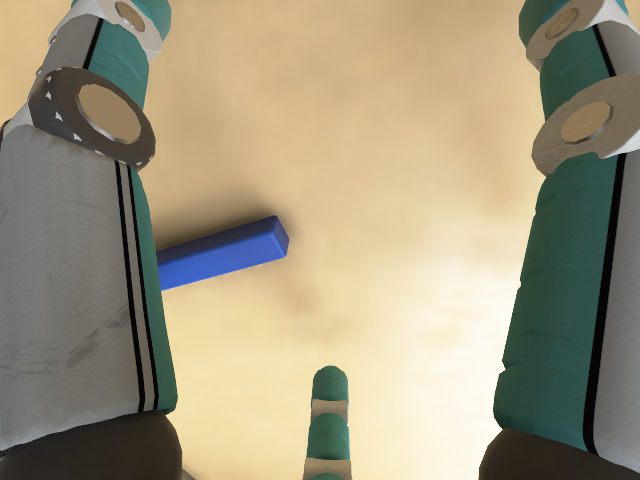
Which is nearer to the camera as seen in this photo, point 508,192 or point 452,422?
point 508,192

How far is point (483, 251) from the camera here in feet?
0.58

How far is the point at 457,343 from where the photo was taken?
8.55 inches

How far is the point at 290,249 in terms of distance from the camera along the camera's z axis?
0.18 meters

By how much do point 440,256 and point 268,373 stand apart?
0.14 metres

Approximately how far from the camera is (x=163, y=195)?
6.58 inches

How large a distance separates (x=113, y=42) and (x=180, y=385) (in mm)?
238

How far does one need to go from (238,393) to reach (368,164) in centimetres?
18.9

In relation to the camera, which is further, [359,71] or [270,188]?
[270,188]

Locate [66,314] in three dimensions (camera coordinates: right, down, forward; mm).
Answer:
(-28, 8, 42)

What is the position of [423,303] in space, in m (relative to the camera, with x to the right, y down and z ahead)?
(0.054, 0.033, 0.199)

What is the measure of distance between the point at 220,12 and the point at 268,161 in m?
0.05

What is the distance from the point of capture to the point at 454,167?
15.2 cm

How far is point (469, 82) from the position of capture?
0.13m

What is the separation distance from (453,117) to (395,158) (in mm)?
26

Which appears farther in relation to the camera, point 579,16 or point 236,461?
point 236,461

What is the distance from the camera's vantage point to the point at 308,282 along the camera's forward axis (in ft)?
0.64

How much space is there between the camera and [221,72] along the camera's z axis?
135mm

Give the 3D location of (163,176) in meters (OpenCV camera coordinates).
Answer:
(-0.067, -0.027, 0.161)

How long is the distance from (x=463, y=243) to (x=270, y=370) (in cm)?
14.4

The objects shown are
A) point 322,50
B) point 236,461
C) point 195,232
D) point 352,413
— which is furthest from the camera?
point 236,461

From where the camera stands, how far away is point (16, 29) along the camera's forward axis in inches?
5.11

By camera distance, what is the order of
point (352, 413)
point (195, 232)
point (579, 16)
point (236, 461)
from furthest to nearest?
point (236, 461)
point (352, 413)
point (195, 232)
point (579, 16)
